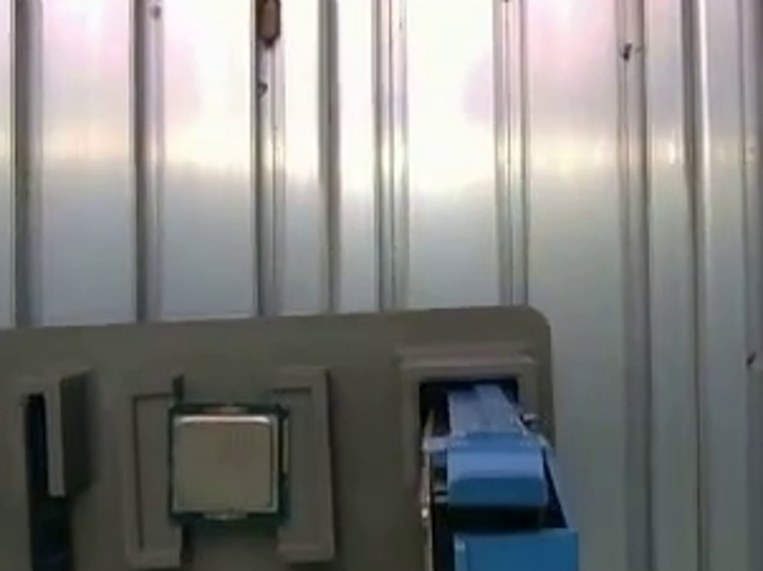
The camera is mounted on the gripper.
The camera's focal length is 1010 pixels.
Query: To pick up the square silver chip at (223, 448), how wide is it across? A rough figure will do. Spell it out.
Result: thirty-three millimetres
